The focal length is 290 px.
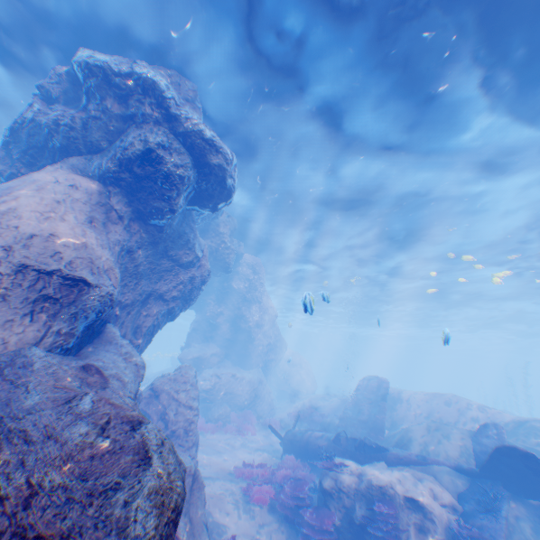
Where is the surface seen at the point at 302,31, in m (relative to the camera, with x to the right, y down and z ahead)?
(0.93, -6.76, 8.35)

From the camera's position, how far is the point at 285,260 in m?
24.9

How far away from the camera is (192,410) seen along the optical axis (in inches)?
435

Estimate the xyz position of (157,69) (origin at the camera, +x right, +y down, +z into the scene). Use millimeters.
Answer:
(-3580, -6354, 9331)

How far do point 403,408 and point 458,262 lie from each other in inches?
468

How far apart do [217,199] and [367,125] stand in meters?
6.42

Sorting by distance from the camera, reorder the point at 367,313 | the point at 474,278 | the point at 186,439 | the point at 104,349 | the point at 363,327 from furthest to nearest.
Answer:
the point at 363,327 > the point at 367,313 > the point at 474,278 > the point at 186,439 > the point at 104,349

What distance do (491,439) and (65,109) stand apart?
18012 mm

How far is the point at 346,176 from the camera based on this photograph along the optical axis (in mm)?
14001

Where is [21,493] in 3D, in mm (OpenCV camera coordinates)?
(-2150, 1932, 2445)

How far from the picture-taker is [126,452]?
292cm

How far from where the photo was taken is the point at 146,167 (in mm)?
8020

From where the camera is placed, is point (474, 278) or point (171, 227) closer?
point (171, 227)

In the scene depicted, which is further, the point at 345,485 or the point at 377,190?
the point at 377,190

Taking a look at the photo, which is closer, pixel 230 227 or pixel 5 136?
pixel 5 136

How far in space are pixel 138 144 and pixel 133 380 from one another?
5.98m

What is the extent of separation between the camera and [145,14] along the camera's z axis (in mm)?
8311

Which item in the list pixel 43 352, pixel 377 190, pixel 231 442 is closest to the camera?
pixel 43 352

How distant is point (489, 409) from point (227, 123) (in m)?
18.7

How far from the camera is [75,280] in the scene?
5.74 metres

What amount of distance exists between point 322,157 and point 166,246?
7.79 m

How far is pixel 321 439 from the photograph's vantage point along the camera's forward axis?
13.6 m

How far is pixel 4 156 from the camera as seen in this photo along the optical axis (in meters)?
8.91
